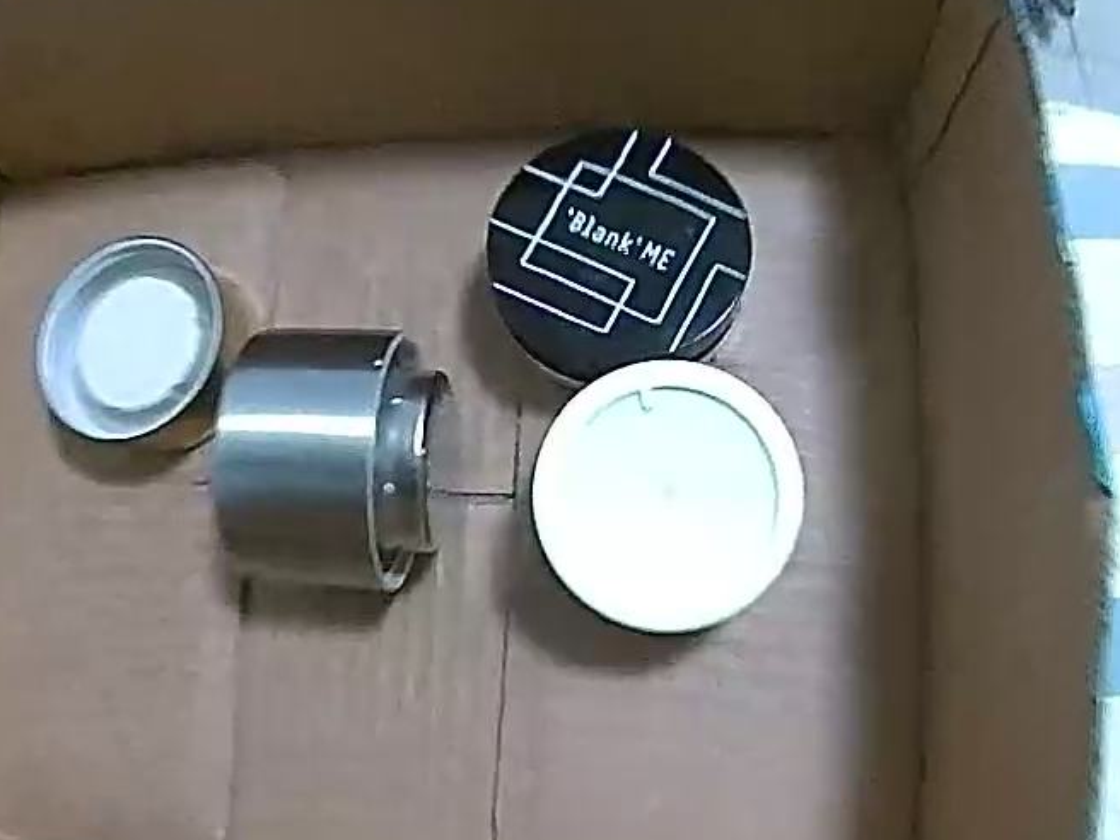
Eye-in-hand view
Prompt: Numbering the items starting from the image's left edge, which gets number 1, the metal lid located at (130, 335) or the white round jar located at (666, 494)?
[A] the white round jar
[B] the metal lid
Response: B

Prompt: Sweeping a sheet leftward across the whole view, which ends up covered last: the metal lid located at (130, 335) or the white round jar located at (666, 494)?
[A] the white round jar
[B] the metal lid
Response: B

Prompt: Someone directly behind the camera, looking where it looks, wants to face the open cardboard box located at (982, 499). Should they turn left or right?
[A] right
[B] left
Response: A

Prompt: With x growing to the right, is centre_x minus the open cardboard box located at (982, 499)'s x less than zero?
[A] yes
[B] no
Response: A

